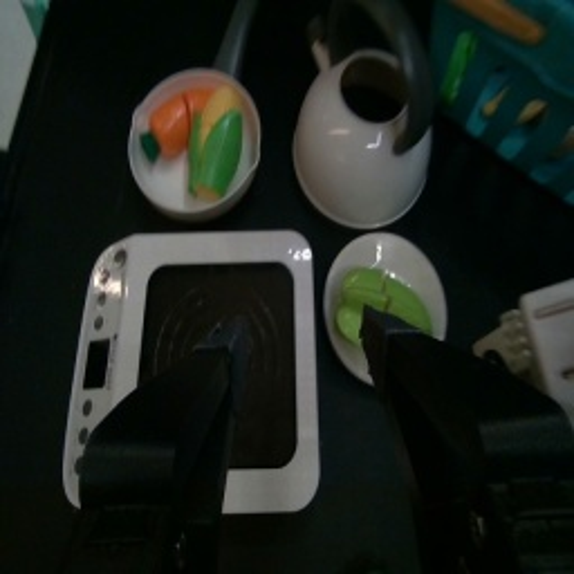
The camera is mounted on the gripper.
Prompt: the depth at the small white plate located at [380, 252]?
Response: 28.2 centimetres.

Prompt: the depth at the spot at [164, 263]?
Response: 26.5 centimetres.

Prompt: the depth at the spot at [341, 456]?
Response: 24.8 centimetres.

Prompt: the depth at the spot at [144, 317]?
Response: 25.6 centimetres.

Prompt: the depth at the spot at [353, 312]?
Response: 24.7 centimetres.

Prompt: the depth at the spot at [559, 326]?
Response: 17.7 centimetres.

